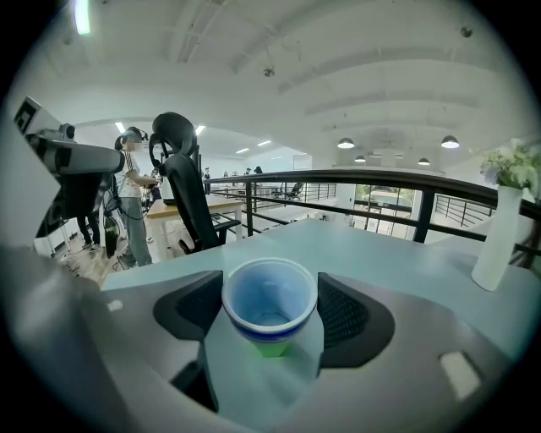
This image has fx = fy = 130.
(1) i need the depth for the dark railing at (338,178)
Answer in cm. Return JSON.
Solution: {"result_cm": 67.2}
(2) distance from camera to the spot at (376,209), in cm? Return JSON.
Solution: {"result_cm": 570.3}
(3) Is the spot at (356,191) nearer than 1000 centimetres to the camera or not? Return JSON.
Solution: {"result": true}
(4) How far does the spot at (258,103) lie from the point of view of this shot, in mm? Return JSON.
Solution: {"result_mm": 2722}
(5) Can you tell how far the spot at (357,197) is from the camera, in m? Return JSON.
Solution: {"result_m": 6.224}
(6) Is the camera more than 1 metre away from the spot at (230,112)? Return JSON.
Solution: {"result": true}
